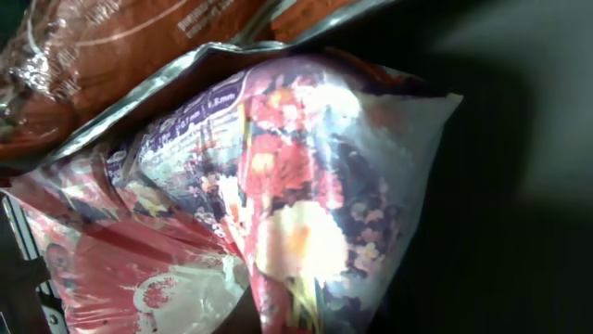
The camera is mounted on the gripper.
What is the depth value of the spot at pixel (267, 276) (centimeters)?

6.6 cm.

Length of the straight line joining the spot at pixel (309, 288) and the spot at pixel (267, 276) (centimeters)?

0.9 cm.

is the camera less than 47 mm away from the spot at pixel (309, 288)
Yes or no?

No.

